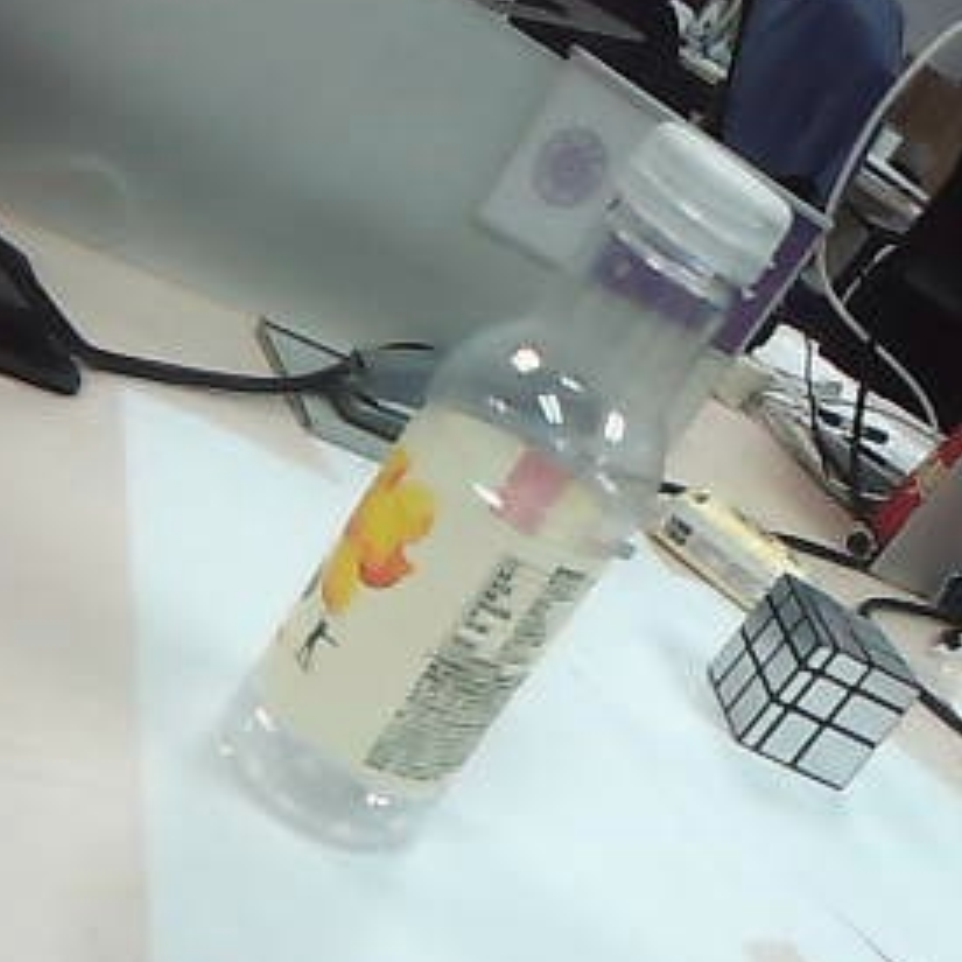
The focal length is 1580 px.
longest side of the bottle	205 mm
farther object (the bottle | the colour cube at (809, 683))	the colour cube
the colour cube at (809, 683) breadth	75 mm
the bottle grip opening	61 mm
